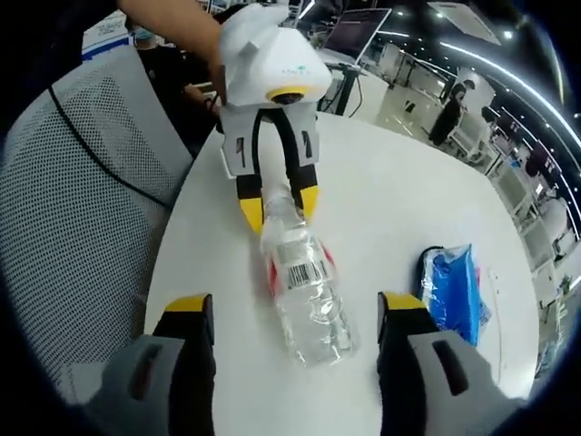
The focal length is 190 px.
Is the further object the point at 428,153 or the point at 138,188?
the point at 428,153

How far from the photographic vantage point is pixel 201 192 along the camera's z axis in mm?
230

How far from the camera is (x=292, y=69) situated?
8.9 centimetres

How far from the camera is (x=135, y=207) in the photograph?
161 millimetres

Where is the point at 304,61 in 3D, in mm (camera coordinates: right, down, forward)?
(7, -93, 90)

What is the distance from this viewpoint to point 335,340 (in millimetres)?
120

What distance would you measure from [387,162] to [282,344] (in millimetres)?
379

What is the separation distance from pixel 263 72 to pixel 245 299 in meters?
0.181

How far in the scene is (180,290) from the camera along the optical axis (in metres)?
0.153

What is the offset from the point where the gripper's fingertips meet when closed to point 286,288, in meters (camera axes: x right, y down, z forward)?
(-0.017, -0.002, 0.003)

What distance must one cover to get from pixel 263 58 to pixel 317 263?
14.3 centimetres

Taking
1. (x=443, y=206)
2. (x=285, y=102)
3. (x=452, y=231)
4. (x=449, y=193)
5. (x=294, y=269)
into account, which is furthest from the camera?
(x=449, y=193)

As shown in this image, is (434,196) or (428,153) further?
(428,153)

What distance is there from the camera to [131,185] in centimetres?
15.3

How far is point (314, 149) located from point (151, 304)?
0.743 ft

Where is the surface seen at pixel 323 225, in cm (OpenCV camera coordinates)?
(3.7, 1.4, 23.4)

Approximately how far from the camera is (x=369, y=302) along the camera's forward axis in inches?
7.17

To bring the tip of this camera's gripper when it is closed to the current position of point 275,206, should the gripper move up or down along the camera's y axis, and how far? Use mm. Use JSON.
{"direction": "up", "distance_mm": 63}

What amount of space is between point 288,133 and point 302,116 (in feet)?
0.070

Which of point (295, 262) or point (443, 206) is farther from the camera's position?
point (443, 206)

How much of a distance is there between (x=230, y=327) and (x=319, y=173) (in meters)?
0.244

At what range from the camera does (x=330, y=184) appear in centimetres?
28.2

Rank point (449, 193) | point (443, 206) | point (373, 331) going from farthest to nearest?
1. point (449, 193)
2. point (443, 206)
3. point (373, 331)

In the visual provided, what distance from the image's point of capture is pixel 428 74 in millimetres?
3089

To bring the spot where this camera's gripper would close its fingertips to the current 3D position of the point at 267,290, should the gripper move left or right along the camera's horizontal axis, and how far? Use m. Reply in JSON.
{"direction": "left", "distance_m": 0.037}

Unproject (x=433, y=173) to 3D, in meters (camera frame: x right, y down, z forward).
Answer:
(0.362, -0.104, 0.394)

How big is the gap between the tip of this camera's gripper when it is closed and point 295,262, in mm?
25
